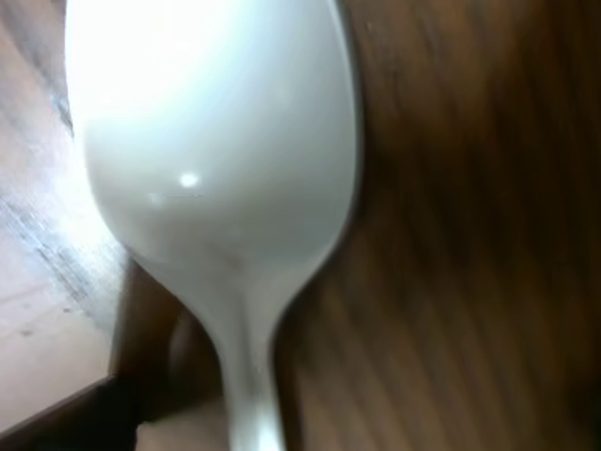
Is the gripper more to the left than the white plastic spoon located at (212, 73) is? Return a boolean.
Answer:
false
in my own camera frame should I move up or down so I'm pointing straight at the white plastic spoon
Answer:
up
